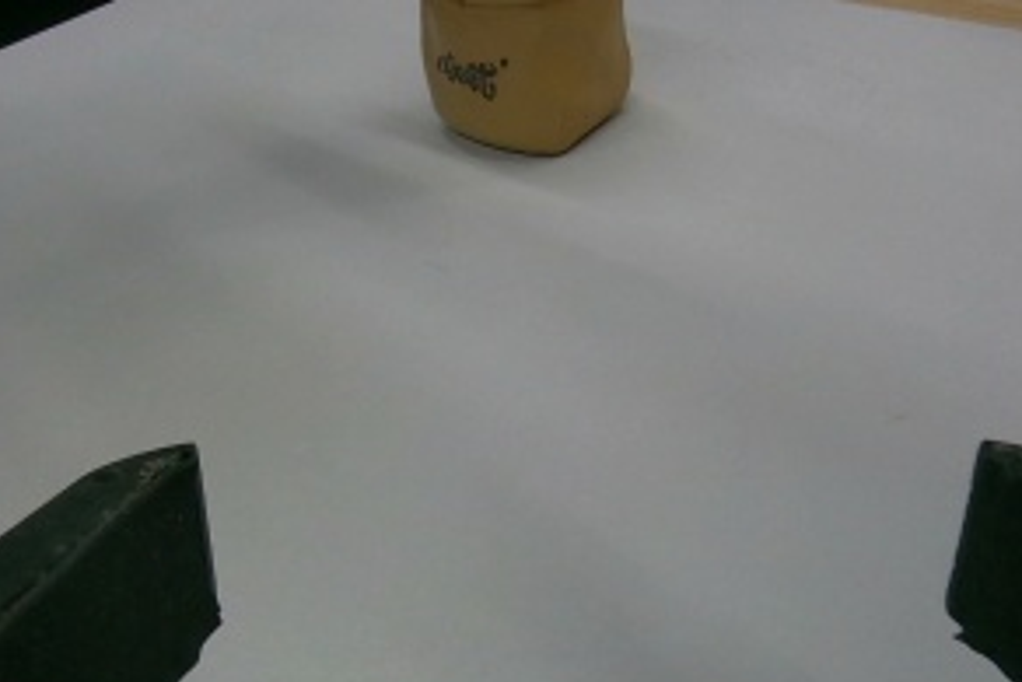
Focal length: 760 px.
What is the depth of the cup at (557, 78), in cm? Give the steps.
Real size ≈ 7.9 cm
Edge pixels: (428, 78), (628, 78)
Size in the image = 628 - 428 = 200 px
Distance from the camera = focal length × real size / size in the image = 760 × 7.9 / 200 = 30.0 cm
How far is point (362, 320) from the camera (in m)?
0.251
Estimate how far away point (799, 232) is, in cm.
24.5
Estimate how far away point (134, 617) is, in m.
0.074
